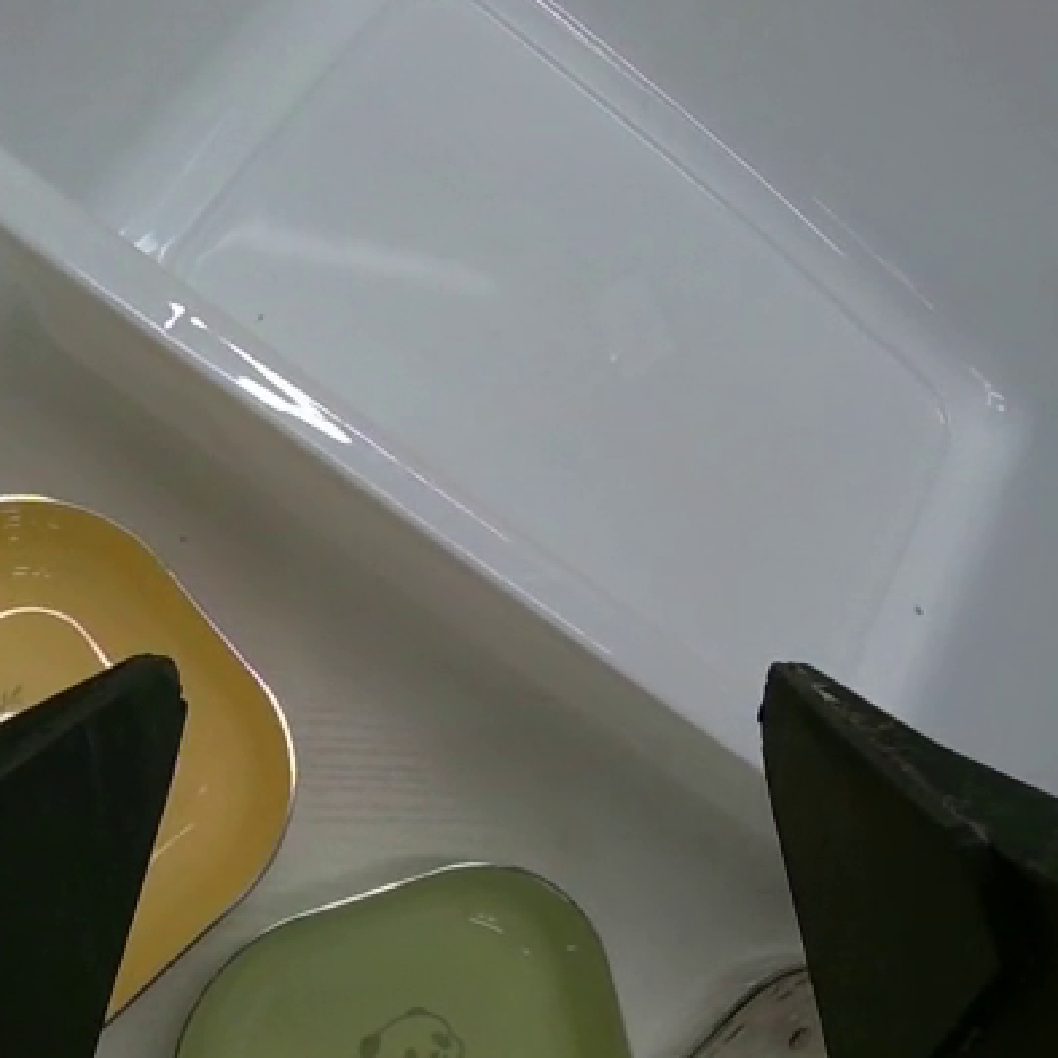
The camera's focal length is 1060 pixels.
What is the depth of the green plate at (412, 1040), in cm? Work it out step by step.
Actual span: about 14.1 cm
Opposite edges: (186, 1032), (624, 1032)
Span in pixels = 624 - 186 = 438 px
Depth = focal length * actual span / span in pixels = 1060 * 14.1 / 438 = 34.1 cm
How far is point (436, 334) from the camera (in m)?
0.40
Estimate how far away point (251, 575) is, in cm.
36.2
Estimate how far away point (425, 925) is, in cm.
35.5
